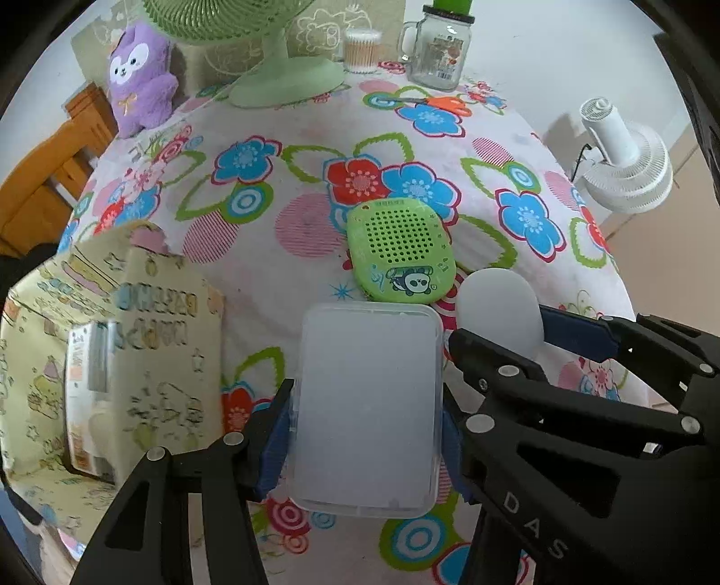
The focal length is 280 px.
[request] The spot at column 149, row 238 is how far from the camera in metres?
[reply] 0.093 meters
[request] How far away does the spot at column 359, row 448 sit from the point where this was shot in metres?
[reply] 0.091 meters
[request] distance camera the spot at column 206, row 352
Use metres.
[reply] 0.141 meters
